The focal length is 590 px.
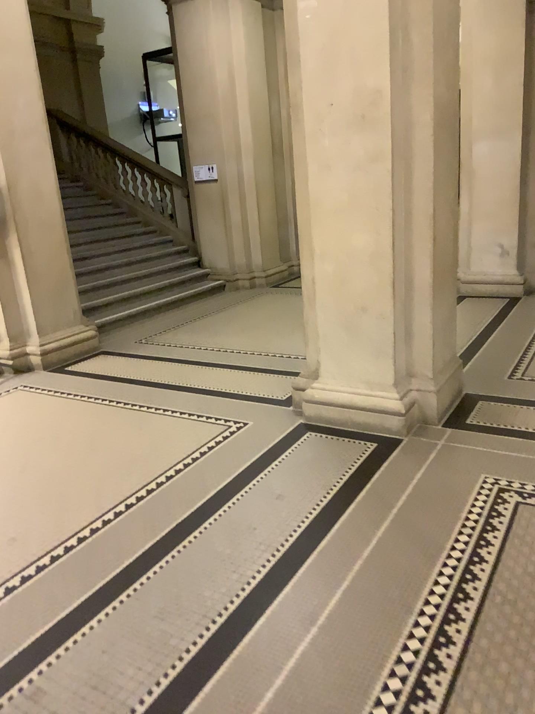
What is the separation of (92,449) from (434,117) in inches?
114

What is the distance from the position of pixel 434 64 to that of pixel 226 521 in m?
2.68

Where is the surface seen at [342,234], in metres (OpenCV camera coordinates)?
(0.46, -0.69, 3.54)

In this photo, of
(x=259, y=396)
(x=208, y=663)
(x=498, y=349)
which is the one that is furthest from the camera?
(x=498, y=349)

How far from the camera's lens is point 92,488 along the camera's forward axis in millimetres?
3311

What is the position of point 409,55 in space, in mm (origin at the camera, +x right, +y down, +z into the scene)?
(782, -1599, 3223)

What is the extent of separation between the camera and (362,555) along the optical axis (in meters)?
2.54

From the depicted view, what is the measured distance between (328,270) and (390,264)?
0.37 meters

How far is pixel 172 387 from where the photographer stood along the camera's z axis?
4.80 meters

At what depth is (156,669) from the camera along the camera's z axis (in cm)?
202

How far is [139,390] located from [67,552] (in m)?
2.15

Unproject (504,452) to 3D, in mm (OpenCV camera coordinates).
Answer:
(1339, 577, 3322)

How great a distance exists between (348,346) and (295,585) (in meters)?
1.72

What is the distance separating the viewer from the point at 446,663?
1947mm

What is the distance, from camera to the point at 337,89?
3.33 meters

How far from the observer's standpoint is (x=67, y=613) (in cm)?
232

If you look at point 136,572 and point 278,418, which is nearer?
point 136,572

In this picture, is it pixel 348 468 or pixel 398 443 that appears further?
pixel 398 443

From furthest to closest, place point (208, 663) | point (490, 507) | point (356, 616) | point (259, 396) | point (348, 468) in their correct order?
1. point (259, 396)
2. point (348, 468)
3. point (490, 507)
4. point (356, 616)
5. point (208, 663)

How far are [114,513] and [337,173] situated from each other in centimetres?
226

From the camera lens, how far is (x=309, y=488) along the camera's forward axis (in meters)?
3.12

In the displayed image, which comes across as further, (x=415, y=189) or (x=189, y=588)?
(x=415, y=189)

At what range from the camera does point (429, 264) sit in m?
3.67
